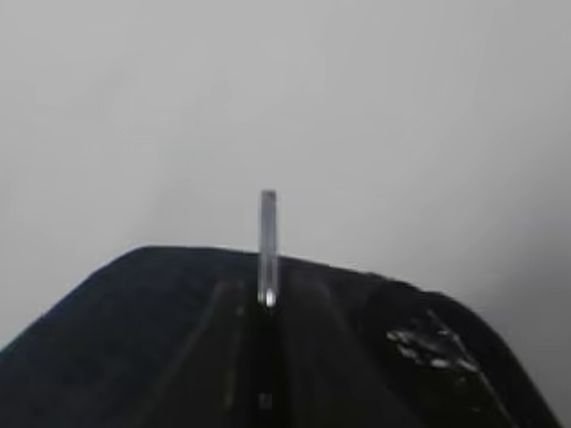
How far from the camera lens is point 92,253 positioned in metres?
0.454

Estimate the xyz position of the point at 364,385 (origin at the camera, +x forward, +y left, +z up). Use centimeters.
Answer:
(9.1, -0.8, -1.7)

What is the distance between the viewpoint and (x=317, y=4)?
43.0 centimetres

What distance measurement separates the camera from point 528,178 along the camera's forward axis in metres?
0.318

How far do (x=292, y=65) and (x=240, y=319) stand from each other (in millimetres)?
329

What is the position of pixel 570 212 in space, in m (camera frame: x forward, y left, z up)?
(0.303, -0.097, 0.001)

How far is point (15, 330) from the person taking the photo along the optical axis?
46.5 centimetres

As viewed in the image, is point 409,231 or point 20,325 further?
point 20,325

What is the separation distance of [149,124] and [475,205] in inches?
8.19

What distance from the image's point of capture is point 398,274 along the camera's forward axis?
1.103 feet

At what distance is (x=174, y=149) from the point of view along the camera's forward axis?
17.64 inches

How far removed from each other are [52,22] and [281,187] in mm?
269

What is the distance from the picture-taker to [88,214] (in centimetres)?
47.0

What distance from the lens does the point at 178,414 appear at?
0.085 meters

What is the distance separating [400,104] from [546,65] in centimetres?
6.3

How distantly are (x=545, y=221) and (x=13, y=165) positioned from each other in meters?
0.344

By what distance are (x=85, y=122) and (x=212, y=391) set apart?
43.9 cm

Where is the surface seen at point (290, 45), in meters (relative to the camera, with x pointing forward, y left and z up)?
(0.429, -0.003, 0.083)

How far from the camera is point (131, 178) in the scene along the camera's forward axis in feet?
1.510
